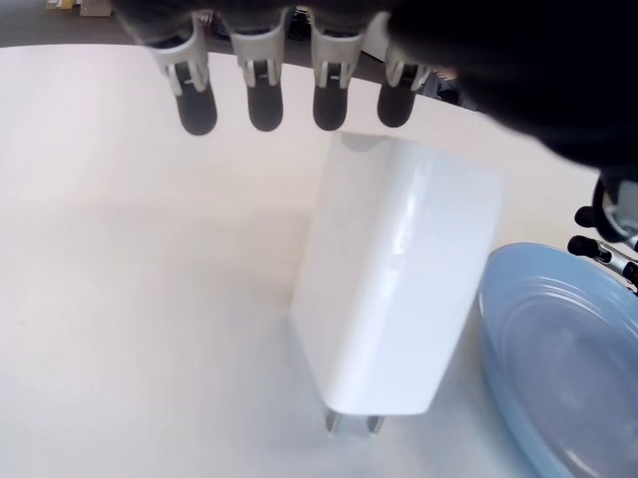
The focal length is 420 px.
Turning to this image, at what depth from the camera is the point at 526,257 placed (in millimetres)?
201

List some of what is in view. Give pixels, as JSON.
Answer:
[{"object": "charger", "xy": [399, 289]}]

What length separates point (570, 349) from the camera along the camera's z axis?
0.171 meters

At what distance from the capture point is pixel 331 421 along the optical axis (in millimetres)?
113

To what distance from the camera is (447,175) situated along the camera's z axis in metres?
0.077

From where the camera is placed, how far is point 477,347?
0.155 meters
